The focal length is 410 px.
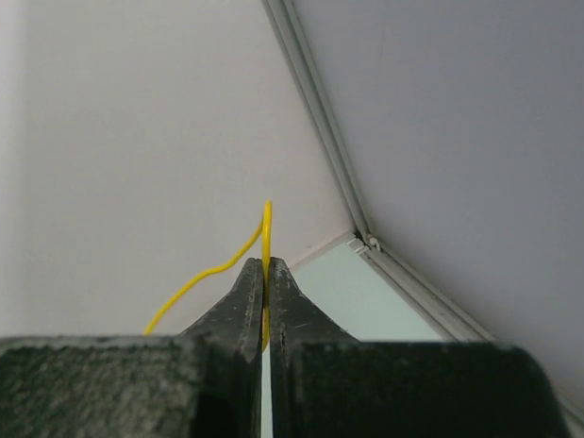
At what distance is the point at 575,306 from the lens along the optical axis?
380 mm

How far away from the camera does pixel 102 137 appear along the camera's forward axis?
1.880ft

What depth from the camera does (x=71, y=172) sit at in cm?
57.5

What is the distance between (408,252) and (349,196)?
153mm

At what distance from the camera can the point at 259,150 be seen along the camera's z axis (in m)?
0.68

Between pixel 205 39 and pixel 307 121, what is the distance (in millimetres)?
210

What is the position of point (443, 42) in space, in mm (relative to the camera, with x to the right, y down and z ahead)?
(129, -150, 352)

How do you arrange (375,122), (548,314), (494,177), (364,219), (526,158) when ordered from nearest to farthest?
1. (526,158)
2. (494,177)
3. (548,314)
4. (375,122)
5. (364,219)

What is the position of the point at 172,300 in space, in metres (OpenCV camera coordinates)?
(-0.217, 0.147, 0.721)

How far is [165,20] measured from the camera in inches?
21.44

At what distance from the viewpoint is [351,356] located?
0.03 meters

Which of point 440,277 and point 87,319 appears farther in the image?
point 87,319

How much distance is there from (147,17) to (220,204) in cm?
29.9

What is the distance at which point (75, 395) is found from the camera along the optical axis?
3.1cm

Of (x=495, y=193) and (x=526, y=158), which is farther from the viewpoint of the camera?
(x=495, y=193)

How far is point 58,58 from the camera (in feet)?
1.68

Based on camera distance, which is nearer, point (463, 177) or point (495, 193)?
point (495, 193)

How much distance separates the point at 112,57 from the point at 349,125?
1.163 feet

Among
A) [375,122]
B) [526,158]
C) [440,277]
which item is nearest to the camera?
[526,158]

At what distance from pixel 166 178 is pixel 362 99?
0.32 meters

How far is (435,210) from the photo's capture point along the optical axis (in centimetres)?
52.7

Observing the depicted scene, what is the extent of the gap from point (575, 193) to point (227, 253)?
21.29 inches

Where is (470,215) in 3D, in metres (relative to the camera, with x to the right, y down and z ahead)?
(0.197, -0.004, 0.460)
